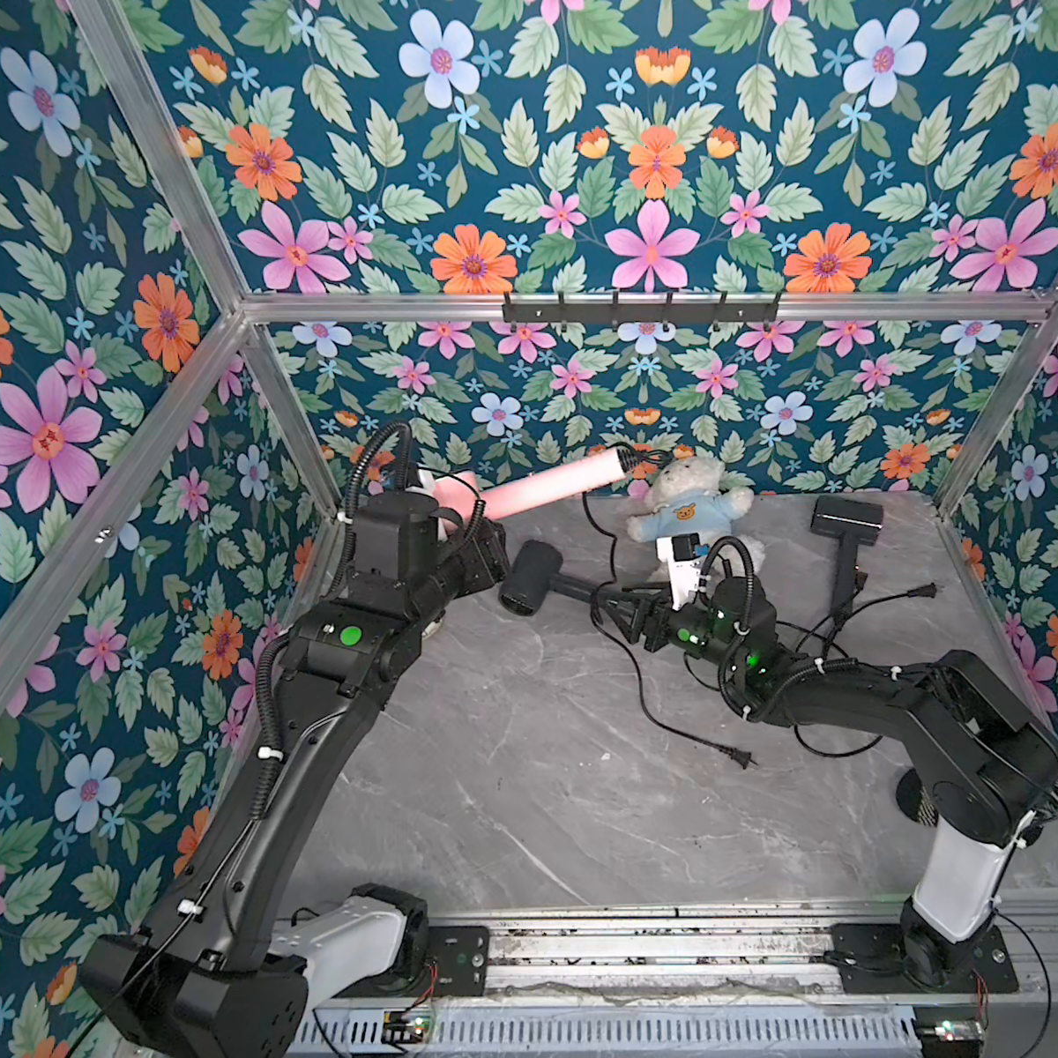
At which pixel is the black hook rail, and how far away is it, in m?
(564, 312), 0.941 m
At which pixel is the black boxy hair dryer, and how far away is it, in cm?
(855, 521), 112.2 cm
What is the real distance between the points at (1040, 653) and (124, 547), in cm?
129.8
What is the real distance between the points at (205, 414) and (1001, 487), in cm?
126.3
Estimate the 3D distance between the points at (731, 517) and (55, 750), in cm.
92.7
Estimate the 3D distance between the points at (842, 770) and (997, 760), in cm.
47.2
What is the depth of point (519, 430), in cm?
114.5
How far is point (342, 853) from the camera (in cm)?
83.8
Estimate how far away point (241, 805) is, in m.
0.417
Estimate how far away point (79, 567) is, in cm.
65.2
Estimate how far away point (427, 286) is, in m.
0.938
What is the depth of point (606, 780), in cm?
89.4
